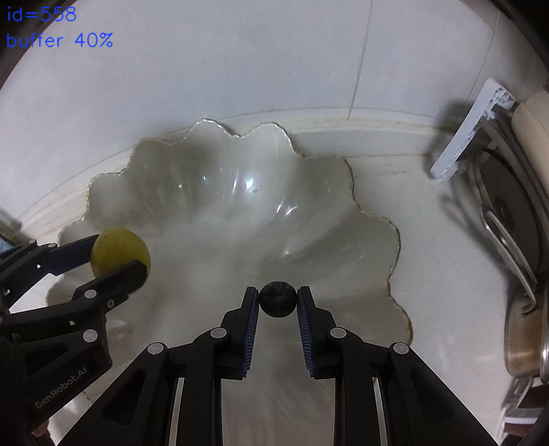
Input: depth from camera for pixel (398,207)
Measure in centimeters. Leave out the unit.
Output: 20.4
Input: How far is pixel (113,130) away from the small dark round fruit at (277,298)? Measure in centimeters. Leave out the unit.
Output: 21.5
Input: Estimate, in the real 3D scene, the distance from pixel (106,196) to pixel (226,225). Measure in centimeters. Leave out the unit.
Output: 12.7
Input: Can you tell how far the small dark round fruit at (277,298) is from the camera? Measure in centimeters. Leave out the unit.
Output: 11.4
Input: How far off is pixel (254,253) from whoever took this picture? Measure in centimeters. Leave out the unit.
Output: 17.6
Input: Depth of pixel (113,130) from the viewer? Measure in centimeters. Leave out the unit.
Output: 14.2
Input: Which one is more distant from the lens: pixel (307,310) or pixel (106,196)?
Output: pixel (106,196)
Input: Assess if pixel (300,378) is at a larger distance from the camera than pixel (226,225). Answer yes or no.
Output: No.
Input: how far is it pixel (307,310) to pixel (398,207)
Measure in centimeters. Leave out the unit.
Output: 17.4
